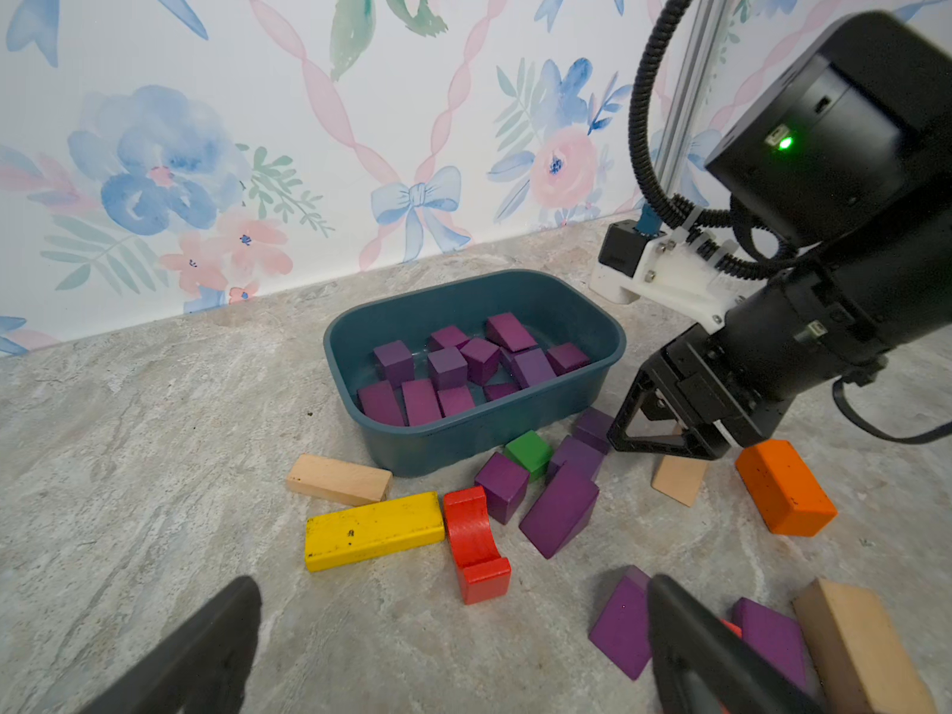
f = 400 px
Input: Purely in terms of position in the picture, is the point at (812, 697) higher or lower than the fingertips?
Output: lower
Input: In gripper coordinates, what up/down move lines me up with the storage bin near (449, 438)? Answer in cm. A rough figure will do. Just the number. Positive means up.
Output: -9
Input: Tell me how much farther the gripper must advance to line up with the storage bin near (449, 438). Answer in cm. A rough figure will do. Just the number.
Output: 17
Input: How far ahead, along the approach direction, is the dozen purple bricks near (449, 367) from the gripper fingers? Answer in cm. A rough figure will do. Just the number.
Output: 26
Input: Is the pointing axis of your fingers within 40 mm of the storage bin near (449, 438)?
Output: no
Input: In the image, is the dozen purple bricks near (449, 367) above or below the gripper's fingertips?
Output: above
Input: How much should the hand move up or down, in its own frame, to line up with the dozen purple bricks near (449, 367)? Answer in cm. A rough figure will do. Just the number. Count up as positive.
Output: -8
